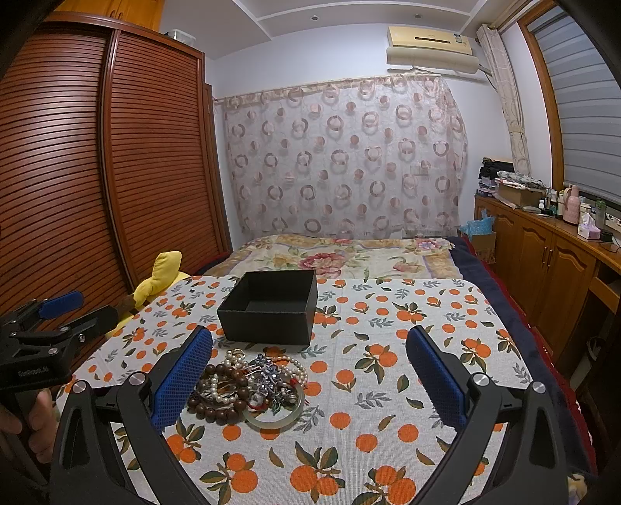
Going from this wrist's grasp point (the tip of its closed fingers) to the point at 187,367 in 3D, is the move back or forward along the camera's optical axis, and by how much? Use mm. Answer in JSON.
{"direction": "back", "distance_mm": 46}

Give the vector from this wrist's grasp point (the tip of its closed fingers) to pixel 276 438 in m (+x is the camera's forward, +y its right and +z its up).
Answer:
(0.059, -0.033, -0.138)

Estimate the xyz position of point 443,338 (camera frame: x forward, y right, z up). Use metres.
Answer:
(0.286, 0.188, -0.108)

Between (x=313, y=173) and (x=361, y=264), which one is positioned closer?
(x=361, y=264)

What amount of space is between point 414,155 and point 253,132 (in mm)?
1523

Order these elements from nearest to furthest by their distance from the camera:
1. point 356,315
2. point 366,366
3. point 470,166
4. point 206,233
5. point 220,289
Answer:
1. point 366,366
2. point 356,315
3. point 220,289
4. point 206,233
5. point 470,166

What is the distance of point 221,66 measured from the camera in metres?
1.800

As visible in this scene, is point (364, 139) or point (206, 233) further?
point (364, 139)

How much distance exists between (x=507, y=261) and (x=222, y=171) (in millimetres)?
2649

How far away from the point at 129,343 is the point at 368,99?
89.89 inches

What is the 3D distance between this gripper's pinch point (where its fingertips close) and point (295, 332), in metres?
0.189

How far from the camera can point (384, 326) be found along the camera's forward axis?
333mm

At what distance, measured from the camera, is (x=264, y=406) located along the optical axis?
0.227 meters

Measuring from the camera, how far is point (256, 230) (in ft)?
7.963

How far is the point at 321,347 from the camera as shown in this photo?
311 mm

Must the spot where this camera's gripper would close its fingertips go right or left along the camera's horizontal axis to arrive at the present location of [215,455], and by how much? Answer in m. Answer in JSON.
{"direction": "left", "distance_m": 0.094}

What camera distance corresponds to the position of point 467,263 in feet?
3.433

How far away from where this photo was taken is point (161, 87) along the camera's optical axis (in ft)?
2.606

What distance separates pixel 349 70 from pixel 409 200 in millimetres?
1346

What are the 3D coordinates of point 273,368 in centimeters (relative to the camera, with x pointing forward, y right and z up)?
(25.5, -4.2, -12.2)

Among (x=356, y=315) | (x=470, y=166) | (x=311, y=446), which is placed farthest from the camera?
(x=470, y=166)

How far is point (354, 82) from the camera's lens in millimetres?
1678

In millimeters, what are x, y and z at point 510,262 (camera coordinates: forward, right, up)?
(1246, 1423, -1)

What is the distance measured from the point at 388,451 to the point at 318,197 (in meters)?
2.158

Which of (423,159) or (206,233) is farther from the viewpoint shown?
(423,159)

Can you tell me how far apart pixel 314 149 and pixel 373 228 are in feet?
3.002

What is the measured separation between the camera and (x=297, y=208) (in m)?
2.254
